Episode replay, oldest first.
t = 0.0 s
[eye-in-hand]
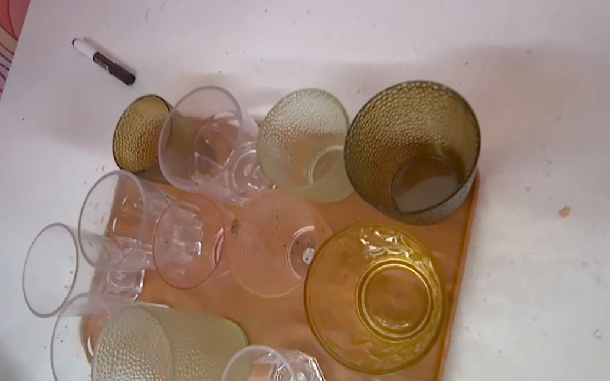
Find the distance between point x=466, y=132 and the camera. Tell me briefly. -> Looks like 25.0 cm.
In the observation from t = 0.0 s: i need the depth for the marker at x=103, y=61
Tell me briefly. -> About 51.6 cm.
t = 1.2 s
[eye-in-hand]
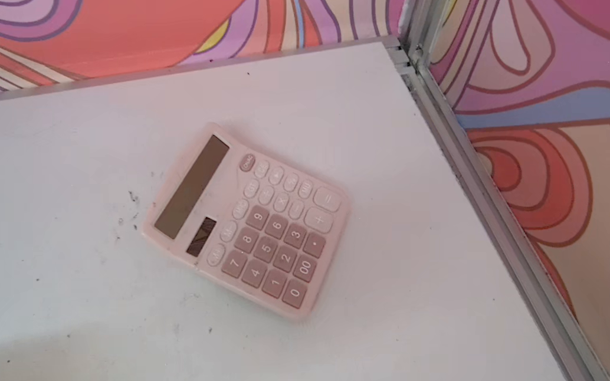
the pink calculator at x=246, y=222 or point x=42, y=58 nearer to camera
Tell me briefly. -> Going with the pink calculator at x=246, y=222.
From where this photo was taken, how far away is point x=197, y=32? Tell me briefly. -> 46.1 cm, roughly.
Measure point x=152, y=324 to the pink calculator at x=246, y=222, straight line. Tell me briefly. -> Roughly 10.3 cm in a straight line.
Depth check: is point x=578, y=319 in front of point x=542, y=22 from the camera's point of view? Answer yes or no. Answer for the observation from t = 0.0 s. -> Yes.
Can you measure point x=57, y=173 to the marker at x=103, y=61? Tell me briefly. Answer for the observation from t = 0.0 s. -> Approximately 15.8 cm.
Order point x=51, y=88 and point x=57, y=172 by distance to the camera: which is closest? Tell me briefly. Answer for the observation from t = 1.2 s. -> Looks like point x=57, y=172.
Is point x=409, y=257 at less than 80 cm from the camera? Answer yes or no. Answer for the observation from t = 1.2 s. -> Yes.
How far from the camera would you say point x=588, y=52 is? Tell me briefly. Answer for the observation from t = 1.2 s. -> Around 32.1 cm.
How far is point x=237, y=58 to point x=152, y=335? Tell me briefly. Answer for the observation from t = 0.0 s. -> I get 29.6 cm.
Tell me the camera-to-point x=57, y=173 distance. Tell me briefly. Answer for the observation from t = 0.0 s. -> Roughly 52.7 cm from the viewpoint.
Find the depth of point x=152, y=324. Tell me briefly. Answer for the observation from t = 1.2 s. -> Depth: 29.0 cm.
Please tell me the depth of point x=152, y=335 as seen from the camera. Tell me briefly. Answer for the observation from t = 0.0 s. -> I'd estimate 25.8 cm.
